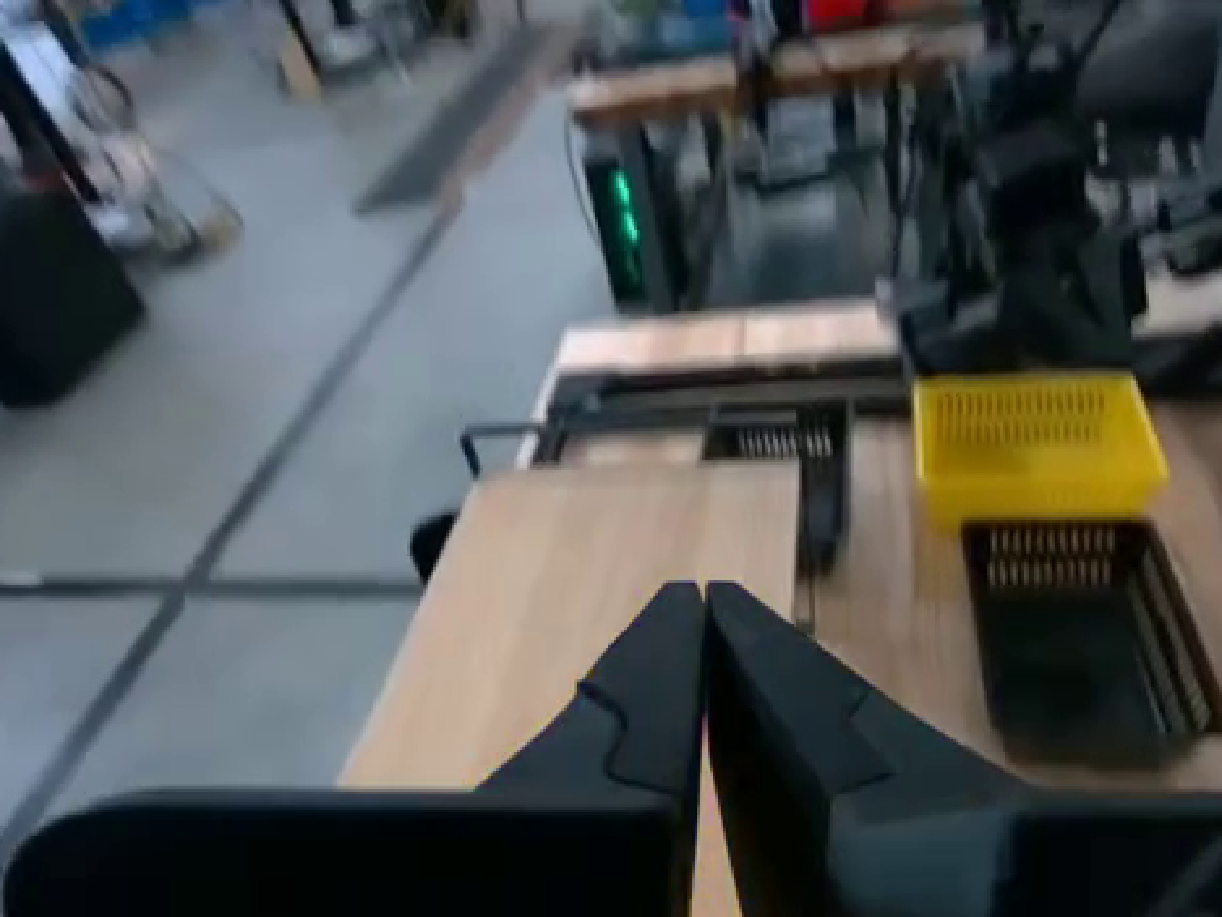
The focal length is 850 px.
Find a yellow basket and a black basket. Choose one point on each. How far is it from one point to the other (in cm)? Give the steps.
Yellow basket: at (1037, 440), depth ~ 61.8 cm
Black basket: at (1103, 691), depth ~ 49.5 cm
Difference across the image ~ 15.4 cm
Depth difference = 61.8 - 49.5 = 12.3 cm
Straight-line distance = sqrt(difference across the image**2 + depth difference**2) = sqrt(15.4**2 + 12.3**2) = 19.7 cm
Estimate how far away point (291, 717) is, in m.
1.719
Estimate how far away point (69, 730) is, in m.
1.817
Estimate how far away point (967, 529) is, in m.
0.541
